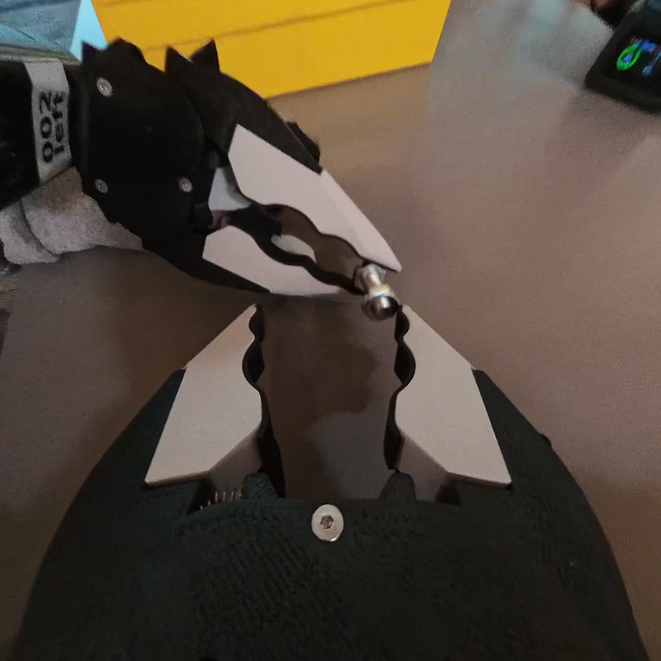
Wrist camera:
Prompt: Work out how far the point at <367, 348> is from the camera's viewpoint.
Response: 17.2 cm.

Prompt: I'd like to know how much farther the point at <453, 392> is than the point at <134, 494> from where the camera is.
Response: 2.4 cm.

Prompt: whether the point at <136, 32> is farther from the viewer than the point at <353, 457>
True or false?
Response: True.

